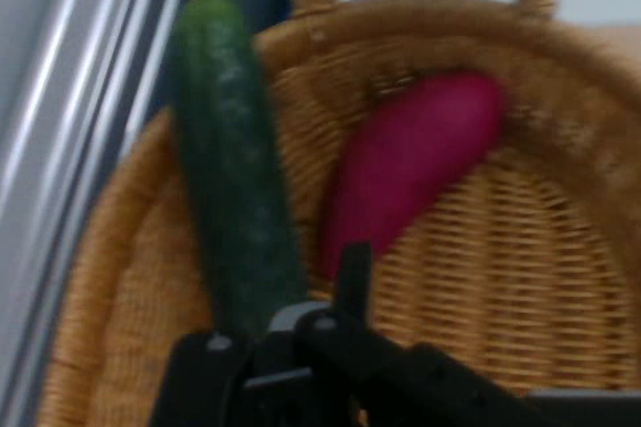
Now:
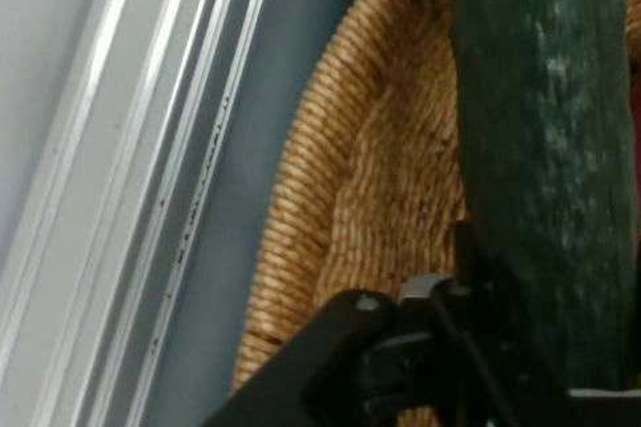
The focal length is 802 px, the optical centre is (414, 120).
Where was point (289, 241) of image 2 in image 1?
[77, 305]
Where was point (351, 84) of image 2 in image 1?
[121, 205]
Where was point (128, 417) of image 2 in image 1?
out of view
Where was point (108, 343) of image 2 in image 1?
[9, 390]
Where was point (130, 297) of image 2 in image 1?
[27, 354]
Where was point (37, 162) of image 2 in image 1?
out of view
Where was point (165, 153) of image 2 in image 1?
[55, 243]
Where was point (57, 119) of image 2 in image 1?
out of view
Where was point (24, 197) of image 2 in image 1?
out of view
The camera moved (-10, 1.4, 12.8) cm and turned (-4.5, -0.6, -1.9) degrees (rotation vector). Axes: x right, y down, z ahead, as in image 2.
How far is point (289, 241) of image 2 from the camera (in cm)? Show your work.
Match in image 1: (77, 305)
Lens distortion: small
Without the rotation = (77, 305) rotated by (4.5, 0.6, 1.9) degrees = (87, 228)
Shift in x = 87 - 289 = -202 px
Pixels from centre = 87 - 414 = -327 px
Depth = (focal length * move right - pixels from centre * move ahead) / shift = (802 * (-10) - (-327) * 12.8) / (-202) = (-8020 - (-4185.6)) / (-202) = -3834.4 / (-202) = 19.0 cm
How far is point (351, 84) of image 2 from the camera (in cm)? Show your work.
Match in image 1: (121, 205)
Lens distortion: small
Without the rotation = (121, 205) rotated by (4.5, 0.6, 1.9) degrees = (130, 132)
Shift in x = 130 - 351 = -221 px
Pixels from centre = 130 - 414 = -284 px
Depth = (focal length * move right - pixels from centre * move ahead) / shift = (802 * (-10) - (-284) * 12.8) / (-221) = (-8020 - (-3635.2)) / (-221) = -4384.8 / (-221) = 19.8 cm
